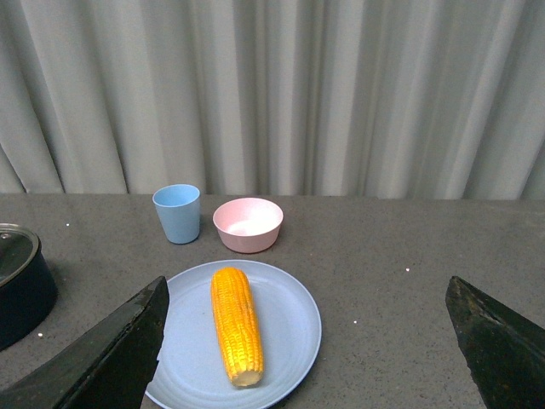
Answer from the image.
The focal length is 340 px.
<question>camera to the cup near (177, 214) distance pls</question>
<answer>54.2 cm</answer>
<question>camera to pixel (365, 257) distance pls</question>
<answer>55.1 cm</answer>
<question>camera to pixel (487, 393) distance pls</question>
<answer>8.3 cm</answer>
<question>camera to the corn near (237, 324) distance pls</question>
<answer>37.7 cm</answer>
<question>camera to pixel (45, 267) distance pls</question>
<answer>45.8 cm</answer>
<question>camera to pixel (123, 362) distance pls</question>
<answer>7.4 cm</answer>
